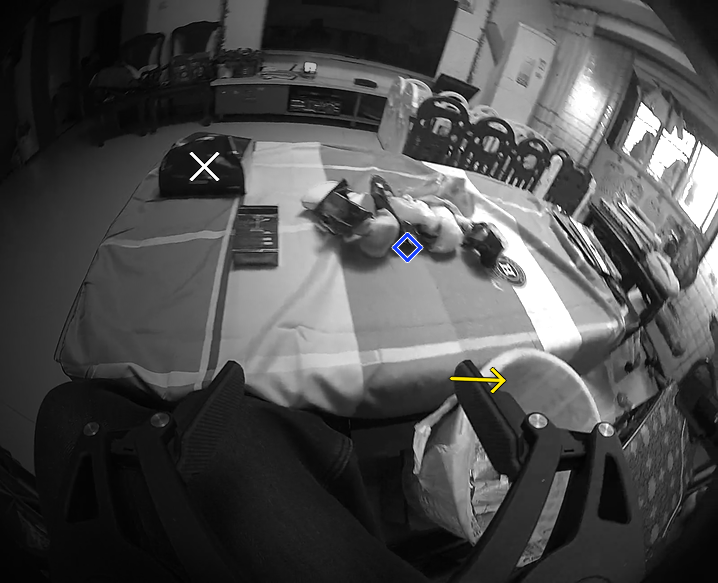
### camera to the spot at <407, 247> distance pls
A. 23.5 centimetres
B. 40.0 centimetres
B

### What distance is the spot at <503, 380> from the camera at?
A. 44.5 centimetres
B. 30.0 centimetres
B

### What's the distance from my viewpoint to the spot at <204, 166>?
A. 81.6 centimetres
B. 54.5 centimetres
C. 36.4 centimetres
C

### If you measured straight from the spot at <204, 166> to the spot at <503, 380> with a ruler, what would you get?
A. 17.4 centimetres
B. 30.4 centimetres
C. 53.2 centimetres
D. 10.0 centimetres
C

